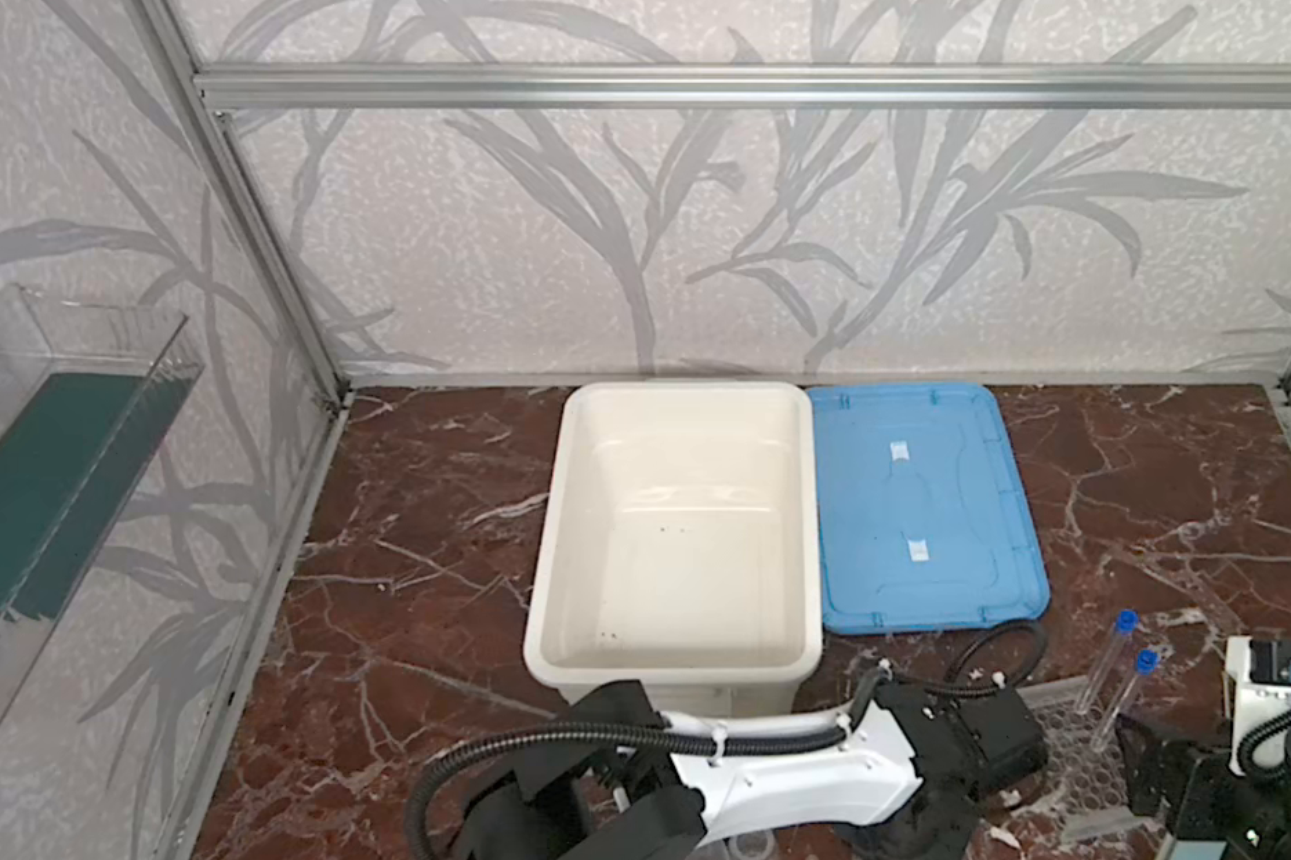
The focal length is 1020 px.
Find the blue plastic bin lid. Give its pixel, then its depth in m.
(949, 541), 1.080 m
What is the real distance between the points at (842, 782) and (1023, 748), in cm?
19.5
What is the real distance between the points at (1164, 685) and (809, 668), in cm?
39.8
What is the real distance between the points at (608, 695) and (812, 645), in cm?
31.4
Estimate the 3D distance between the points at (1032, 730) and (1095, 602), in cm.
37.6
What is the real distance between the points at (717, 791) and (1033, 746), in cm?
30.0
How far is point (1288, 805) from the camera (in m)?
0.590
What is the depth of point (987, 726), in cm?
70.8
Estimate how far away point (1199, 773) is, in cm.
66.8
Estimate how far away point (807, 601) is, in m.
0.837
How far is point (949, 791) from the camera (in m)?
0.633
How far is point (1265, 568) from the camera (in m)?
1.071
